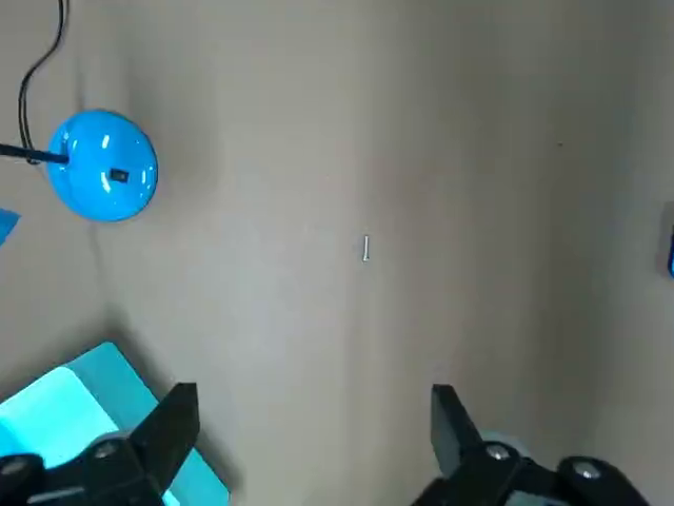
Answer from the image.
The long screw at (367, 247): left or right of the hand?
Right
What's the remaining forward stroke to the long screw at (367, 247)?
40.4 centimetres
